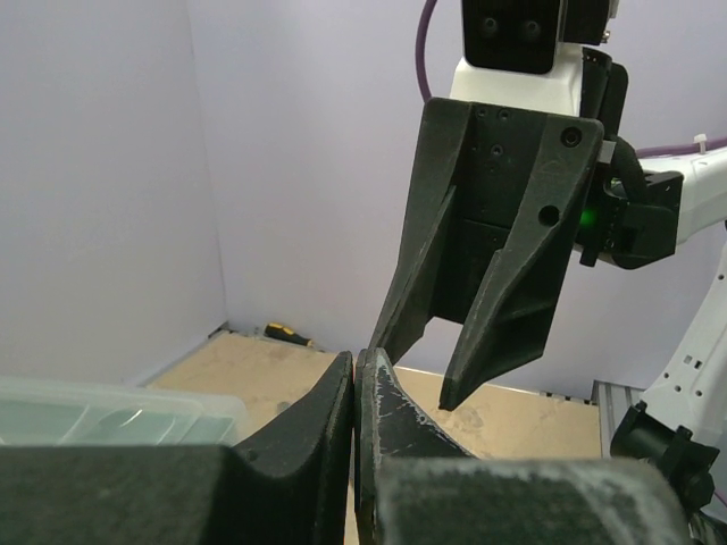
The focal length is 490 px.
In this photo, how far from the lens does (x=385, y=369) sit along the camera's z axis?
0.12m

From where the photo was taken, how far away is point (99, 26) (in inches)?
27.89

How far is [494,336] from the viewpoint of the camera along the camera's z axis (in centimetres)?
17.2

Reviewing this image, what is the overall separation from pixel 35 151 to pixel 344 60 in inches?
17.89

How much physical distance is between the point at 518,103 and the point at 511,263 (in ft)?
0.26

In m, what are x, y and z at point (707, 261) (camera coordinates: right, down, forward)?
(0.493, -0.016, 0.668)

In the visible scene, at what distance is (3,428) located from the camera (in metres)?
0.39

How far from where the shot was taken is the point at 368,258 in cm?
88.5

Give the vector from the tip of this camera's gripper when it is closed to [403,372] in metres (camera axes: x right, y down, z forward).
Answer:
(0.072, 0.151, 0.705)

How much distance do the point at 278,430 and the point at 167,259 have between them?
0.86 meters

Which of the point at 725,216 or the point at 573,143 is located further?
the point at 725,216

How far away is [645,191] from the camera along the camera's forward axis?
279 mm

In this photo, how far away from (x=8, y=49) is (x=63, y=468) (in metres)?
0.76

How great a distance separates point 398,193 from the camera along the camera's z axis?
32.34 inches

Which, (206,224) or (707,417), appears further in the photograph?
(206,224)

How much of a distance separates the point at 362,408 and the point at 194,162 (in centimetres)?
89.8

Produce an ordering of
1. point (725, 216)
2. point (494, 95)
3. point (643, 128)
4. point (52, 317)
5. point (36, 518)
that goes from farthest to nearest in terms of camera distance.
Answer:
1. point (52, 317)
2. point (643, 128)
3. point (725, 216)
4. point (494, 95)
5. point (36, 518)

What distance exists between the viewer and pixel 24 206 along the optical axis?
64.6 centimetres

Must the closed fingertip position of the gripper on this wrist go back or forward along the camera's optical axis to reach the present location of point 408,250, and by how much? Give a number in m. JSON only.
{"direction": "forward", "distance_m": 0.035}

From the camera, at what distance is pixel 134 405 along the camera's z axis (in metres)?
0.41

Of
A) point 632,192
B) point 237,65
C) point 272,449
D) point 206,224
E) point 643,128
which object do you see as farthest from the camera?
point 206,224

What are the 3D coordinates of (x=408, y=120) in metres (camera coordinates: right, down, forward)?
(0.072, -0.241, 0.774)

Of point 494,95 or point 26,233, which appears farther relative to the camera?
point 26,233

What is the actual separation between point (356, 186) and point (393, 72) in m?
0.20

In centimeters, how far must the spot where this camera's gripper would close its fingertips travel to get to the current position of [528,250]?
7.3

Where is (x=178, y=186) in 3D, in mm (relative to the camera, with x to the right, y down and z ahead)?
(-328, -153, 889)

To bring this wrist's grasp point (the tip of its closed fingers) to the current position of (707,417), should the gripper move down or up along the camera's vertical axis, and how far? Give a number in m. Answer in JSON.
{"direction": "down", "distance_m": 0.109}
